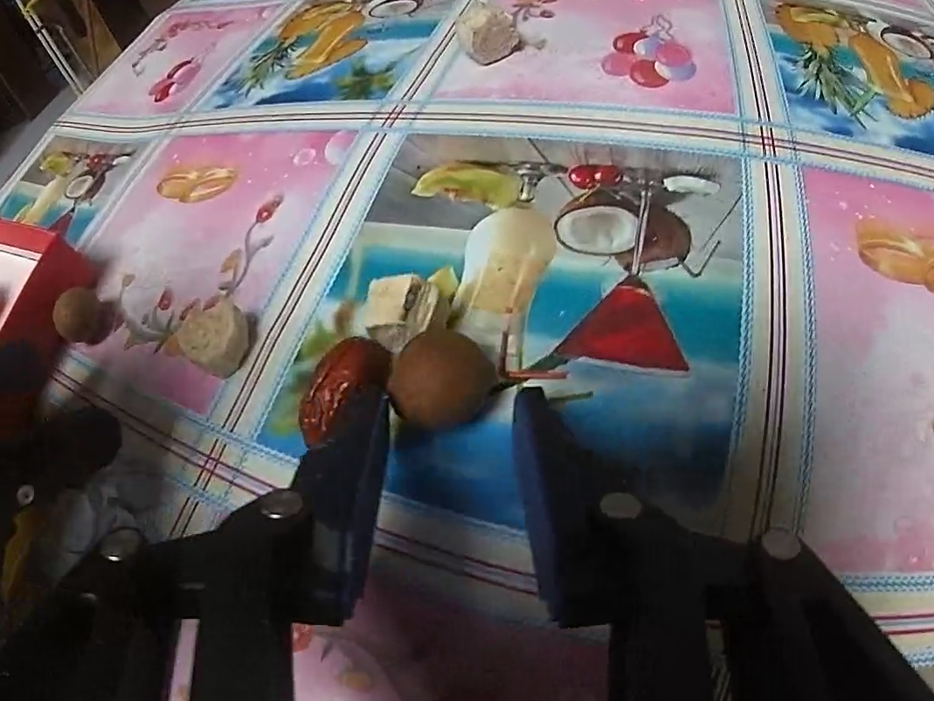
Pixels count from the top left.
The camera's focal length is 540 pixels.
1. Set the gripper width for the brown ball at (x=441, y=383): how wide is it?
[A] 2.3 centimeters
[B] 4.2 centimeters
[A]
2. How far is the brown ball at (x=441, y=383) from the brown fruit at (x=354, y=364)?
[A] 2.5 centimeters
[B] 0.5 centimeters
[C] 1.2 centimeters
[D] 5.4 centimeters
[A]
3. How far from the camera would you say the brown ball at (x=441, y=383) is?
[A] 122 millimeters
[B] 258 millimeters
[A]
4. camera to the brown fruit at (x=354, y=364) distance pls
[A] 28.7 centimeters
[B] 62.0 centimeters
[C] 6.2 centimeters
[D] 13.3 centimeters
[D]
